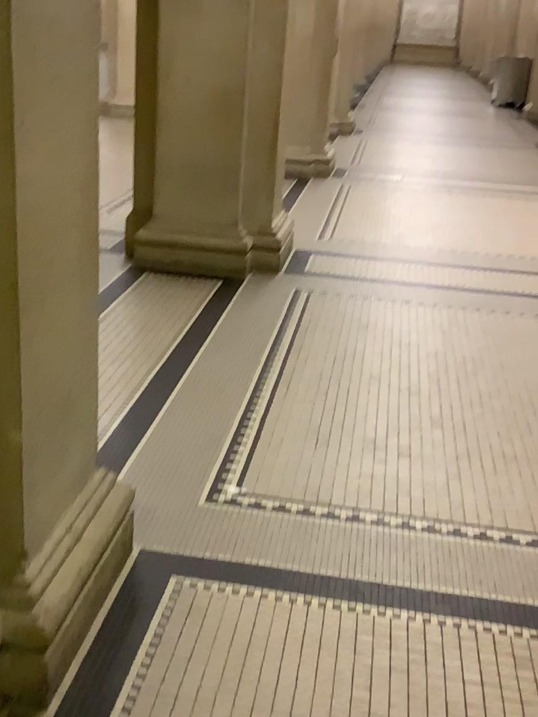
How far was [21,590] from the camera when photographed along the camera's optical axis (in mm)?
2145

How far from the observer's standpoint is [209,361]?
4.28m

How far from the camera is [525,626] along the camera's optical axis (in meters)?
2.56

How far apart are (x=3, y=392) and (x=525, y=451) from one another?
2257 mm

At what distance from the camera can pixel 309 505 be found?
311 cm

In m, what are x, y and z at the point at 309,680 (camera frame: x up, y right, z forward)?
(-0.77, 0.10, 2.28)

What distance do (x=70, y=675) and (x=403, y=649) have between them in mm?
831

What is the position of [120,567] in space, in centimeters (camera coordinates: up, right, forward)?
(-59, -42, 267)

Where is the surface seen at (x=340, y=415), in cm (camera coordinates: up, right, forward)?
(-23, 29, 382)

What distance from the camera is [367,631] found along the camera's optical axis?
249cm

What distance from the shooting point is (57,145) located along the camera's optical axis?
81.3 inches

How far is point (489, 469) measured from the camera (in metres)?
3.45

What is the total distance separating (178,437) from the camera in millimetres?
3526

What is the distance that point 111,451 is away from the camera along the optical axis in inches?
133
